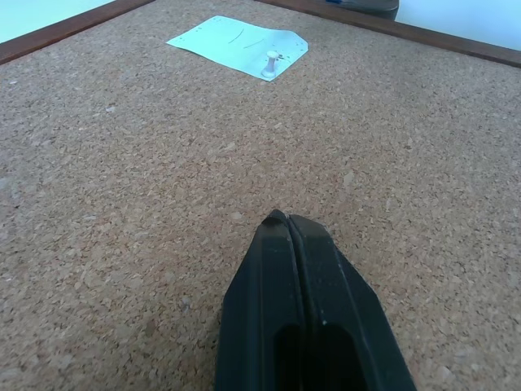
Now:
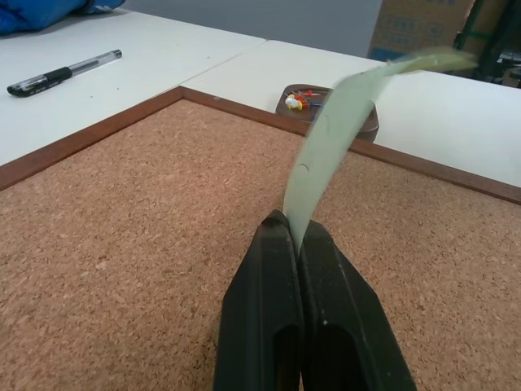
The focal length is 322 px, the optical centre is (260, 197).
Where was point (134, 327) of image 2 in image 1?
[139, 150]
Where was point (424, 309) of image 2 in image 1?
[410, 148]
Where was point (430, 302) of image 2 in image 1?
[417, 144]
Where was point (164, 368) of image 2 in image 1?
[162, 177]
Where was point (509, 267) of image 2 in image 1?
[508, 122]
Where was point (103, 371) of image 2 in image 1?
[112, 177]
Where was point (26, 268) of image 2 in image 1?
[47, 110]
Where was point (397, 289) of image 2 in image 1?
[386, 133]
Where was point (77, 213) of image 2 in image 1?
[90, 73]
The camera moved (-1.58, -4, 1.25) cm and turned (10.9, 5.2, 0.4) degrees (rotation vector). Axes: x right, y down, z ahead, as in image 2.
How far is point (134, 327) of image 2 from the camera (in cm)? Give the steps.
Match in image 1: (139, 150)
Lens distortion: small
Without the rotation = (139, 150) rotated by (-10.9, -5.2, -0.4) degrees = (106, 212)
Parallax in y = 212 - 327 = -115 px
Pixels from centre = 212 - 197 = 15 px
Depth = (focal length * move down - pixels from centre * move ahead) / parallax = (322 * (-4) - 15 * 1.25) / (-115) = (-1288 - 18.75) / (-115) = -1306.75 / (-115) = 11.4 cm
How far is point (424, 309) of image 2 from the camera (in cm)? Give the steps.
Match in image 1: (410, 148)
Lens distortion: small
Without the rotation = (410, 148) rotated by (-10.9, -5.2, -0.4) degrees = (374, 209)
Parallax in y = 209 - 309 = -100 px
Pixels from centre = 209 - 197 = 12 px
Depth = (focal length * move down - pixels from centre * move ahead) / parallax = (322 * (-4) - 12 * 1.25) / (-100) = (-1288 - 15) / (-100) = -1303 / (-100) = 13.0 cm
